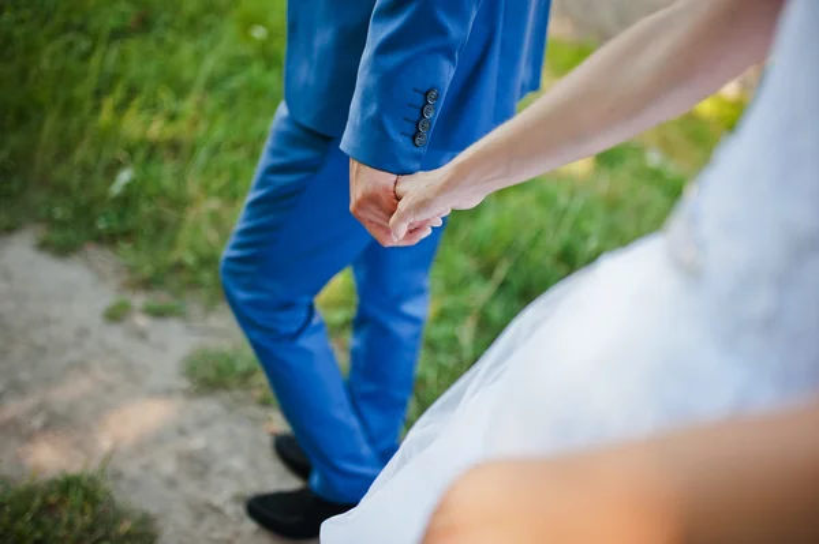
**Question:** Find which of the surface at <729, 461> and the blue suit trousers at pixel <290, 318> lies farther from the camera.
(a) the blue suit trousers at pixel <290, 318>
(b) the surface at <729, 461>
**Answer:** (a)

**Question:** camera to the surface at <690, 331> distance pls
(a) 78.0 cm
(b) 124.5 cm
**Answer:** (b)

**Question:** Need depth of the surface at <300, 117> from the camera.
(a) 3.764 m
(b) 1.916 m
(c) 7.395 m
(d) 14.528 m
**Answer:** (b)

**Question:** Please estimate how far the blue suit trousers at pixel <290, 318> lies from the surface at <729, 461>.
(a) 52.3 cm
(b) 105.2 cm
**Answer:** (b)

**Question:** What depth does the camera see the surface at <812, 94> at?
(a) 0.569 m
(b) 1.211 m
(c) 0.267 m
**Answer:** (b)

